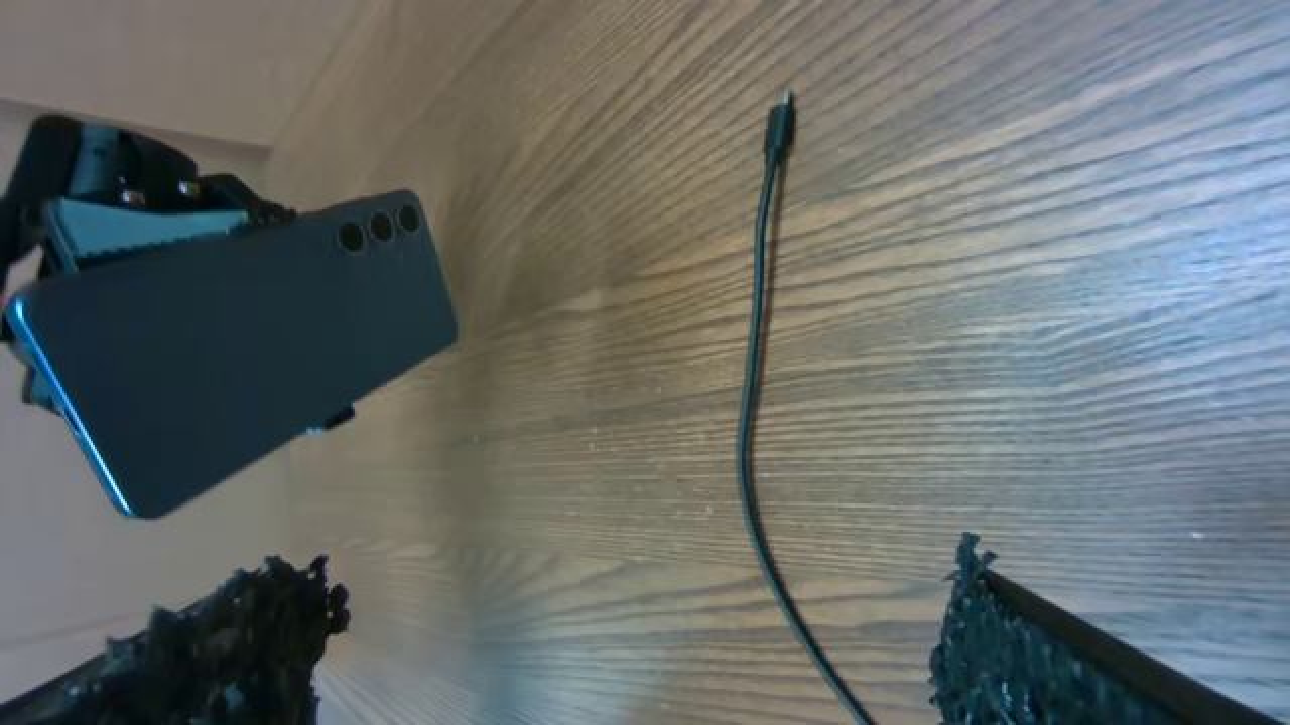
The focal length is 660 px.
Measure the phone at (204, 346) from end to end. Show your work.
True span ≈ 15.4 cm
Edge pixels: (65, 416), (429, 234)
Span in pixels = √((429 − 65)² + (416 − 234)²) = 407 px
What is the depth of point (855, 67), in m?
0.268
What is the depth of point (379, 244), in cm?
27.5
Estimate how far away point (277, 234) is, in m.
0.234
